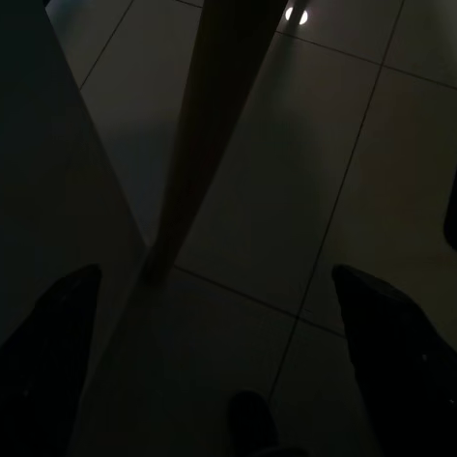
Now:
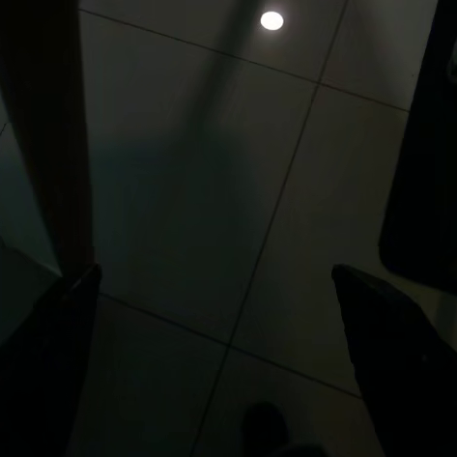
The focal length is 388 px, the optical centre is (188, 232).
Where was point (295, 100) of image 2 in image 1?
[359, 82]
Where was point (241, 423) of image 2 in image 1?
[311, 392]
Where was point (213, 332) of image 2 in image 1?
[283, 305]
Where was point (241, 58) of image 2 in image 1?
[305, 39]
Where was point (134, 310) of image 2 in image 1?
[206, 281]
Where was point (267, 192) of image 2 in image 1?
[333, 171]
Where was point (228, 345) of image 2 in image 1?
[298, 317]
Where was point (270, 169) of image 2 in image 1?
[335, 149]
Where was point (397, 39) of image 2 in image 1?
out of view
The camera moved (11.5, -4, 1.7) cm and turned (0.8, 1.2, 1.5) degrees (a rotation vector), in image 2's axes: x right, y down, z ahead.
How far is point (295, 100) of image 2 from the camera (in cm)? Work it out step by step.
In image 1: (359, 82)
Lens distortion: small
With the camera's turn undone = (359, 82) rotated by (-0.8, -1.2, -1.5) degrees = (345, 85)
Disparity in x = 345 - 295 = 50 px
Pixels from centre = 345 - 188 = 157 px
Depth = (focal length * move right - pixels from centre * move ahead) / disparity = (388 * 11.5 - 157 * 1.7) / 50 = (4462 - 266.9) / 50 = 4195.1 / 50 = 83.9 cm
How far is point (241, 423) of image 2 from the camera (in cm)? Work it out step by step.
In image 1: (311, 392)
Lens distortion: small
With the camera's turn undone = (311, 392) rotated by (-0.8, -1.2, -1.5) degrees = (307, 394)
Disparity in x = 307 - 241 = 66 px
Pixels from centre = 307 - 188 = 119 px
Depth = (focal length * move right - pixels from centre * move ahead) / disparity = (388 * 11.5 - 119 * 1.7) / 66 = (4462 - 202.3) / 66 = 4259.7 / 66 = 64.5 cm
